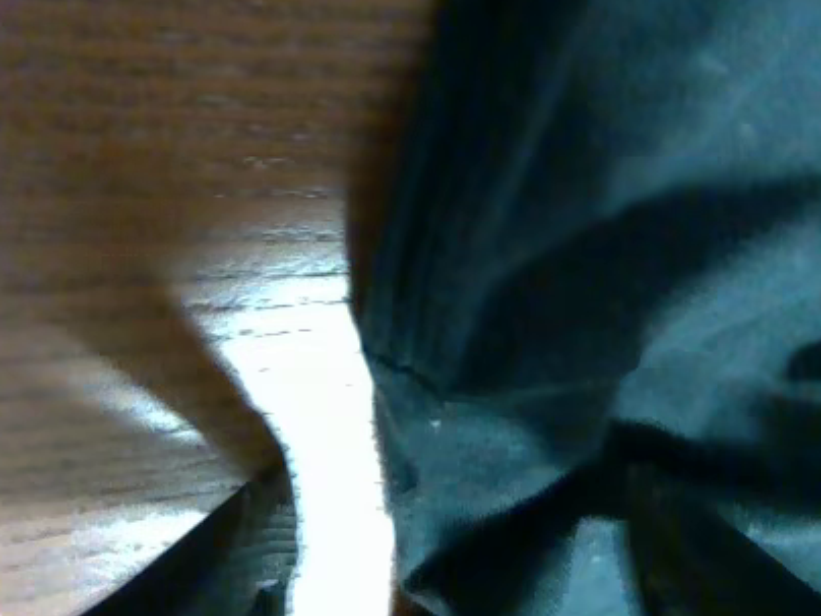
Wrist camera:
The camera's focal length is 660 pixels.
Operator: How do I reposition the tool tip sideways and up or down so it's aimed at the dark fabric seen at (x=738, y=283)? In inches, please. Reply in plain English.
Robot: To line the gripper up with the dark fabric seen at (x=738, y=283), it should move 1.6 inches to the right and 1.1 inches up.
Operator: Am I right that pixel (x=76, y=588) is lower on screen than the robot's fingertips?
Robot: Yes.
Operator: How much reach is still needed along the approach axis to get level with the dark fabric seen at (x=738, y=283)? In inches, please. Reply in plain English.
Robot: To be level with the dark fabric seen at (x=738, y=283), the gripper must still advance 0.6 inches.
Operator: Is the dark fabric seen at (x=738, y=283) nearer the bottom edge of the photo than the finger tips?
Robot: No.
